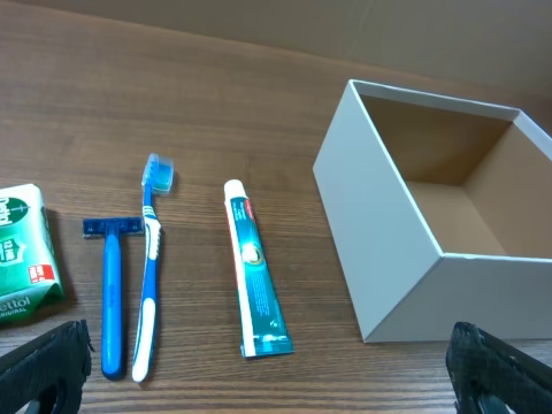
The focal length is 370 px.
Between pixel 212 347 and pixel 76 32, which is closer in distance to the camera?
pixel 212 347

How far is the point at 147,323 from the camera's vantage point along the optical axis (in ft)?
0.736

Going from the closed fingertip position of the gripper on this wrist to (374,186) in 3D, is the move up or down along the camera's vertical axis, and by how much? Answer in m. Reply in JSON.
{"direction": "up", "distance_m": 0.048}

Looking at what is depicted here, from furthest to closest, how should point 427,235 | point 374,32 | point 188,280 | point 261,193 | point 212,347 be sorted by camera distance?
point 374,32 → point 261,193 → point 188,280 → point 212,347 → point 427,235

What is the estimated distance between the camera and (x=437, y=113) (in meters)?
0.360

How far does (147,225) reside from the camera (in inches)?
10.77

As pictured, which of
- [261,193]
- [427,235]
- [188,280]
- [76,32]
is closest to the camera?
[427,235]

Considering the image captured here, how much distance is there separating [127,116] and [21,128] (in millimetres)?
93

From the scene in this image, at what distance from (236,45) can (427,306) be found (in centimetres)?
47.0

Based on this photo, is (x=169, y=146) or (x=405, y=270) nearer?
(x=405, y=270)

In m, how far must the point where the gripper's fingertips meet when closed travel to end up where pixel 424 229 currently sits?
0.142

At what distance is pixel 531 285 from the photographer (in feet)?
0.718

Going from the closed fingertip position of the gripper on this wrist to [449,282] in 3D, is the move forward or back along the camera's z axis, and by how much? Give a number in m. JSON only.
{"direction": "forward", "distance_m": 0.114}

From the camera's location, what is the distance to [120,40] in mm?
485

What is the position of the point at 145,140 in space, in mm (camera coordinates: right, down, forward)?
(-125, -63, 357)

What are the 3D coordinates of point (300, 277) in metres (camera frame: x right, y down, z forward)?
(0.019, 0.054, 0.286)

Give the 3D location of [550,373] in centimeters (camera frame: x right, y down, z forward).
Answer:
(4.9, 3.0, 6.6)

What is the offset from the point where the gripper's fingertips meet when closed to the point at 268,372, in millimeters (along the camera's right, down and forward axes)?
(-3, 68, 135)

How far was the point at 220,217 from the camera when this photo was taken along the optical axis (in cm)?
31.0

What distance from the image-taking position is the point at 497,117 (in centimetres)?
36.7

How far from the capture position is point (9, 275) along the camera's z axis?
0.206 metres

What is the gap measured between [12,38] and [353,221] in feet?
1.460

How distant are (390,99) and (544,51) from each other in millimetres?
507

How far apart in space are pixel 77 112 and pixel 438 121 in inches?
13.96

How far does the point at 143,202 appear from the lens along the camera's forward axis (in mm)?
288

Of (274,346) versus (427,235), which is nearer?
(427,235)

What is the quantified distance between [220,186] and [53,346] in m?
0.261
